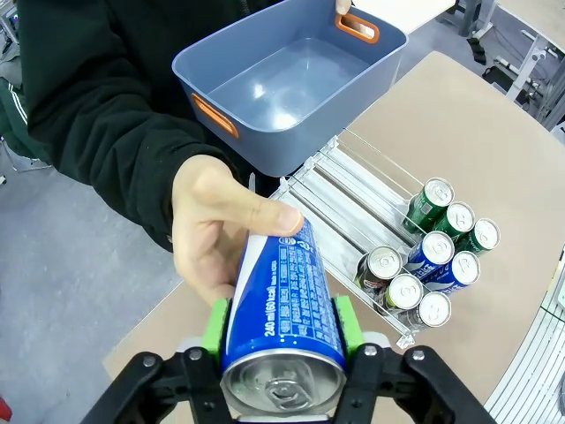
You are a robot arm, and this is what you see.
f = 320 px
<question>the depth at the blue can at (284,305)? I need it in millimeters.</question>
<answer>roughly 114 mm</answer>
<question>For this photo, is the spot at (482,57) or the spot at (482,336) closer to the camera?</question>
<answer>the spot at (482,336)</answer>
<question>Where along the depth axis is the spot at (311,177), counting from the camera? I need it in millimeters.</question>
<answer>roughly 637 mm</answer>
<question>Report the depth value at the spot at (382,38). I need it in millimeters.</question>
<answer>roughly 396 mm</answer>
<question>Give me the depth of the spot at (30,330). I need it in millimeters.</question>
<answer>roughly 1332 mm</answer>
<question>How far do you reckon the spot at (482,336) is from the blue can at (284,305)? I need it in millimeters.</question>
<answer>roughly 573 mm</answer>
